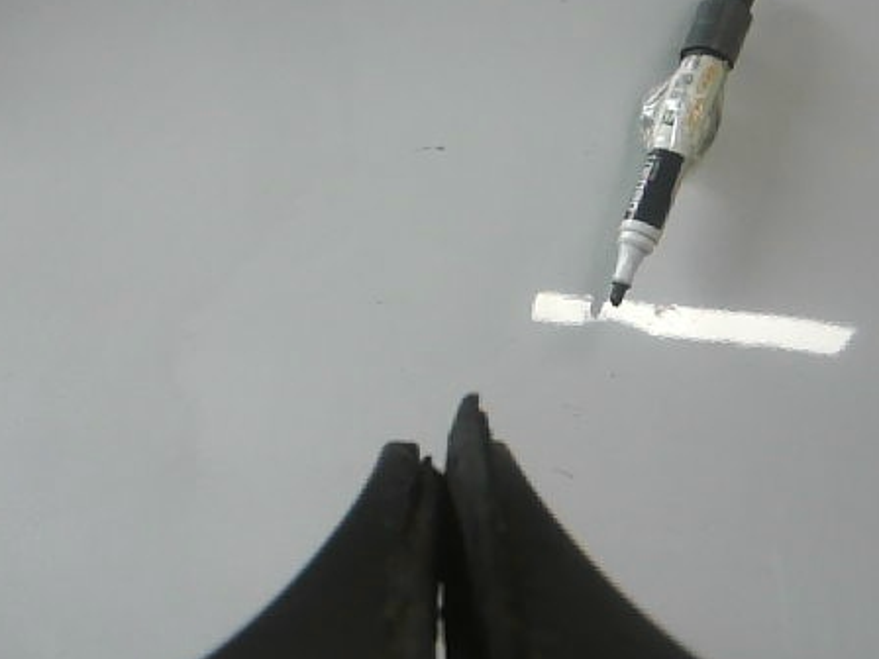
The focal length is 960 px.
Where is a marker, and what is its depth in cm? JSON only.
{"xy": [679, 114], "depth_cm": 34.6}
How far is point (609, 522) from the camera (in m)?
0.357
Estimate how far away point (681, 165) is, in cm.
34.3
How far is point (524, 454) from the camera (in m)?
0.360
